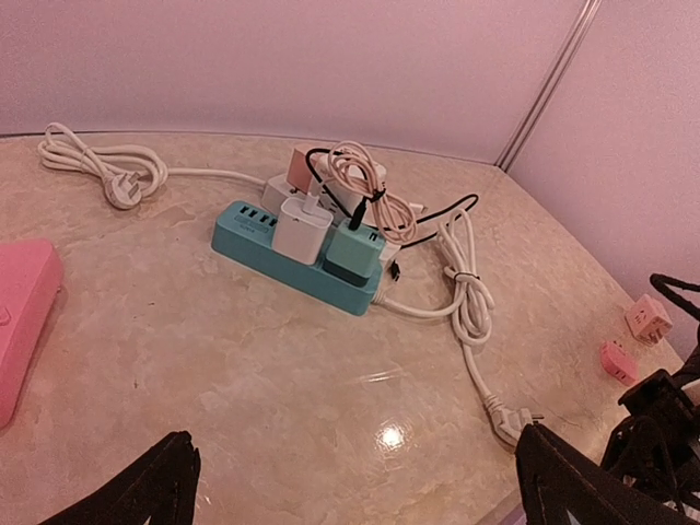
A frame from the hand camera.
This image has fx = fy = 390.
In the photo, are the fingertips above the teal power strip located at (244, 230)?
no
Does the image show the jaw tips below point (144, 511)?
no
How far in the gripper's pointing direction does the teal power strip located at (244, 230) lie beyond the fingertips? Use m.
0.252 metres
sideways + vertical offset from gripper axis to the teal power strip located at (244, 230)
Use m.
left: 0.095 metres and down: 0.034 metres
